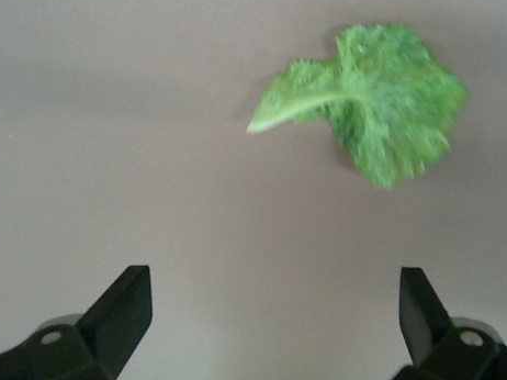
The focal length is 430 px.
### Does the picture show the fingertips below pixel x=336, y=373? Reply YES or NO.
NO

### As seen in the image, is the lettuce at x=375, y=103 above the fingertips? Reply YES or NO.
YES

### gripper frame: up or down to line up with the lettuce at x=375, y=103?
up

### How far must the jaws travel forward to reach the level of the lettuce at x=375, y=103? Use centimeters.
18.6

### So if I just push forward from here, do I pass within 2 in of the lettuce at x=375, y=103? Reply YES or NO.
NO

